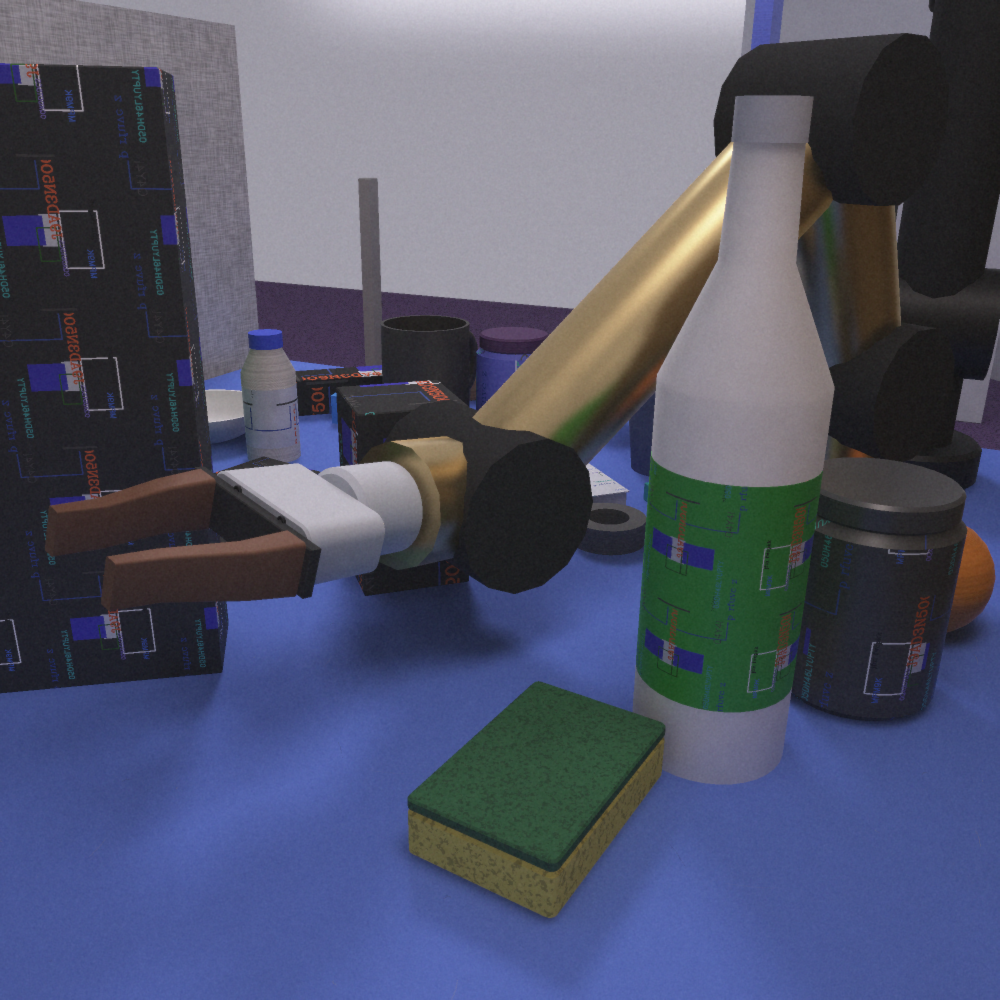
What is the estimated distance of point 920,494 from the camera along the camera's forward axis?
47.3cm

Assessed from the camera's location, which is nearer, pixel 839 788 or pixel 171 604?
pixel 839 788

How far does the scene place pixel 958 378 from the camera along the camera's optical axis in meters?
0.814

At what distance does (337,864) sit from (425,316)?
0.700 m

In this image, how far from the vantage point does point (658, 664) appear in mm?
445

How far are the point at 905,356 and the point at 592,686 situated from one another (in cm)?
28.7

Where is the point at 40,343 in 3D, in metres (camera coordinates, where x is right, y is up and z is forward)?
(-0.220, 0.075, 0.455)

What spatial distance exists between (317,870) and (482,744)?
0.087m

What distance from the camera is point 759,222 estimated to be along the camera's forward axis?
1.248ft

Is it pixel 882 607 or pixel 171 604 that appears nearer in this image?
pixel 882 607

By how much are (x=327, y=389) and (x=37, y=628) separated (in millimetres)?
555

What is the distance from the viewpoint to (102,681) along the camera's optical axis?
523 millimetres

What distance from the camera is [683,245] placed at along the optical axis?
0.525 metres

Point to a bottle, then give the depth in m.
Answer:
(270, 399), 0.853 m

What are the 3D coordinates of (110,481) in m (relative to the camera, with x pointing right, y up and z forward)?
(-0.199, 0.009, 0.485)

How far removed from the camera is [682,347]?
15.93 inches

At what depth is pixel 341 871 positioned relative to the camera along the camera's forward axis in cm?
39.4

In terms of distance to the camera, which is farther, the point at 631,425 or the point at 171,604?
the point at 631,425
